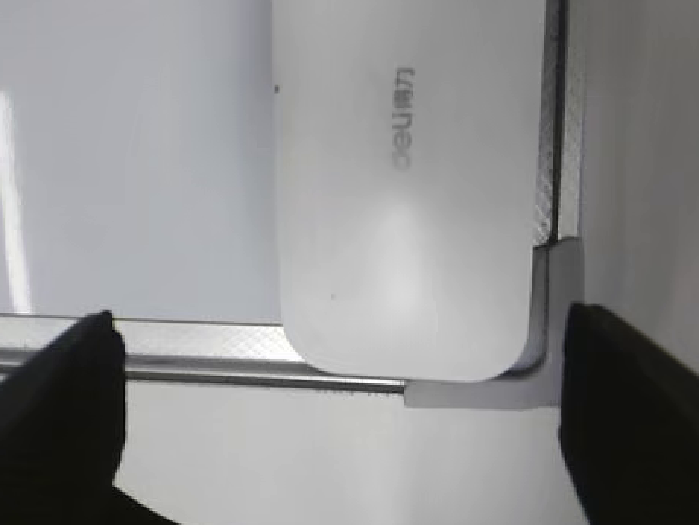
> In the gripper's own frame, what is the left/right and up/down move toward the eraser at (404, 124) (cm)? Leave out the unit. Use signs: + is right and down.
[1.7, -1.7]
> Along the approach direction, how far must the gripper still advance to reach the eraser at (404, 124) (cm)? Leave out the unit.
6.9
